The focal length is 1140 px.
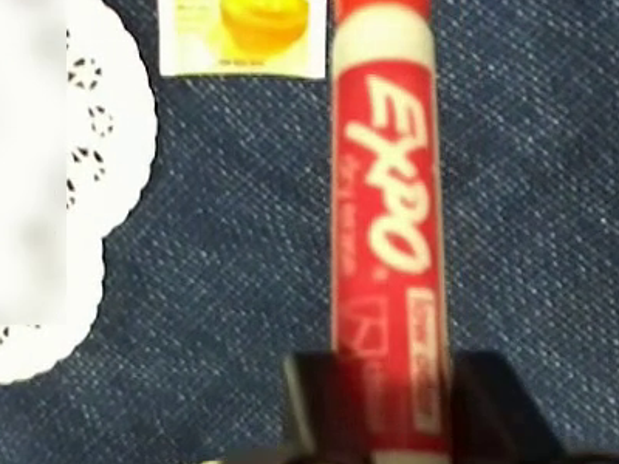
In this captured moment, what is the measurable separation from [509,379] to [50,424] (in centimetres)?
30.2

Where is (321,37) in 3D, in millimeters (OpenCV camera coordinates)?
(3, -63, 377)

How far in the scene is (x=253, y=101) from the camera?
15.22 inches

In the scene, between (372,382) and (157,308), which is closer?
(372,382)

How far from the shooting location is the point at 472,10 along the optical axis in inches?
14.59

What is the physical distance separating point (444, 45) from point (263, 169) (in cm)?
7.2

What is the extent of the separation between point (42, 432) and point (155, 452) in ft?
0.149

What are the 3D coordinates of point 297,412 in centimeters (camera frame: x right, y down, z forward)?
(-0.2, 2.4, 15.2)

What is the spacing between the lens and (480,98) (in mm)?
376

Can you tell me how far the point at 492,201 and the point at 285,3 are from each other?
0.094 m

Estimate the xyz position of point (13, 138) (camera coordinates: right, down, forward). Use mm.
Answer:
(-106, -33, 399)

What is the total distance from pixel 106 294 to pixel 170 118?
7.0cm

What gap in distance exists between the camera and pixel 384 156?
0.183 m

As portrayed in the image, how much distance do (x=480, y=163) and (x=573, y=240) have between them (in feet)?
0.129

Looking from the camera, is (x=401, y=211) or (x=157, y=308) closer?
(x=401, y=211)

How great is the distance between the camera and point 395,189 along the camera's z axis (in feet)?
0.592

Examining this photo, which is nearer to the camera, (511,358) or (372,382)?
(372,382)

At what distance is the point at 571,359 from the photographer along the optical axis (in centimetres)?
39.2

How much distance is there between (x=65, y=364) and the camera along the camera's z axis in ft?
1.375

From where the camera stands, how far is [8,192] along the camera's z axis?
1.327 feet

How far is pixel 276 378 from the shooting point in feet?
1.335
